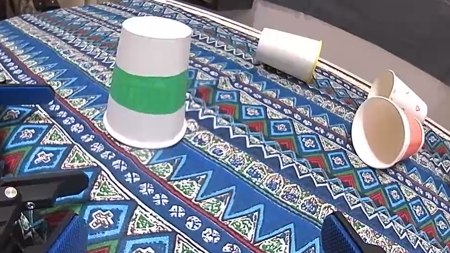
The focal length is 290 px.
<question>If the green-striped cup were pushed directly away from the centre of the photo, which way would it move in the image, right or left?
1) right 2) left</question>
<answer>2)</answer>
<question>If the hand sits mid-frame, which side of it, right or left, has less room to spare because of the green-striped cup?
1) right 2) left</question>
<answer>2)</answer>
